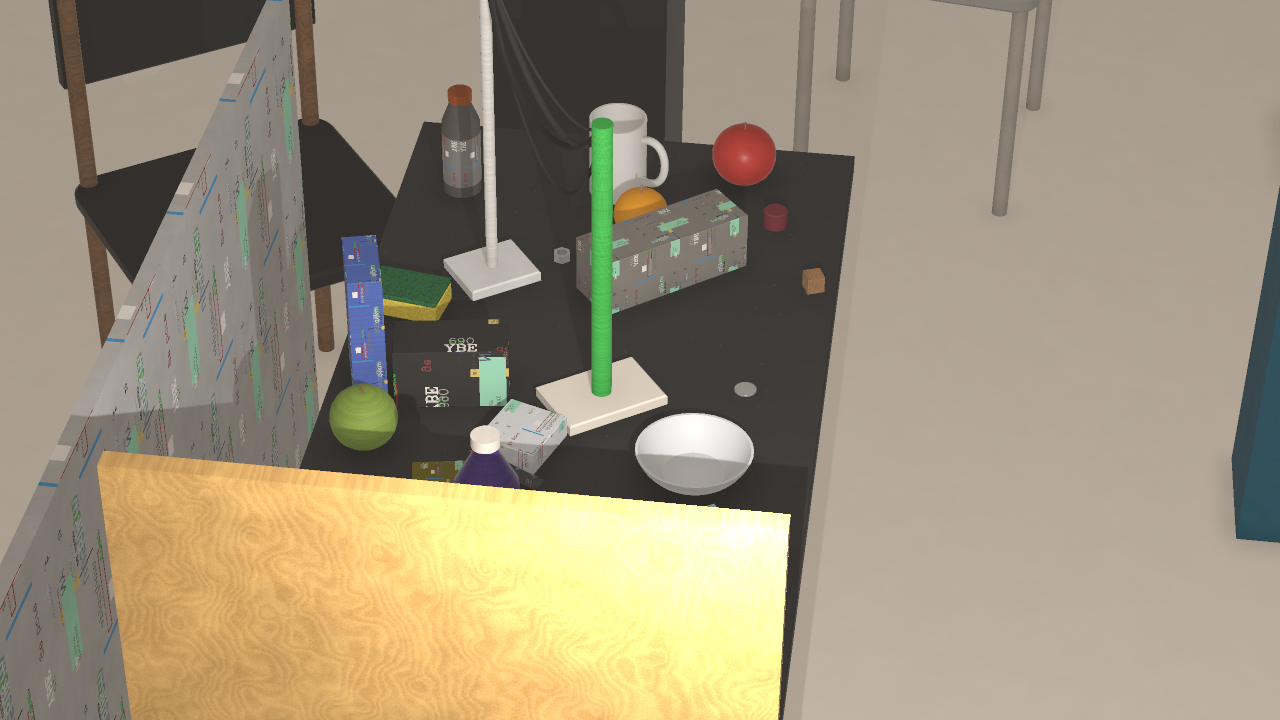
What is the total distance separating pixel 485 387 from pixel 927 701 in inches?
49.56

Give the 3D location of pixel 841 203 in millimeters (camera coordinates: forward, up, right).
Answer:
(3551, 197, 253)

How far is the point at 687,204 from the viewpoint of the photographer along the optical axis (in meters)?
3.412

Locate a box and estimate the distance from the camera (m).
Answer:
(669, 249), 3.352 m

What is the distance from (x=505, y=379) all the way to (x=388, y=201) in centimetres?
127.5

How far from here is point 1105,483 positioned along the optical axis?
4604 millimetres

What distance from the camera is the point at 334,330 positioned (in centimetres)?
491.4

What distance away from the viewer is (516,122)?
4829mm

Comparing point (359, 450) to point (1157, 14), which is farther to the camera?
point (1157, 14)

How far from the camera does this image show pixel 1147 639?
4308 millimetres

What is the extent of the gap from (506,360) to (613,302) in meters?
0.220

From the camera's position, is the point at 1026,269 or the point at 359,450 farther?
the point at 1026,269

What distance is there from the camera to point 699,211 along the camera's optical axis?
340.0 centimetres

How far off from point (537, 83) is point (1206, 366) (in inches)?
49.03

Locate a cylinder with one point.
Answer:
(775, 217)

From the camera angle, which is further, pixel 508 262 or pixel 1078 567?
pixel 1078 567

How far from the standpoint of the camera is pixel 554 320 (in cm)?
334.7

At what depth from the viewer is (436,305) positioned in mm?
3323

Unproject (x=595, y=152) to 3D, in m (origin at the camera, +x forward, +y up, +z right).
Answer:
(3.010, 0.221, -0.047)
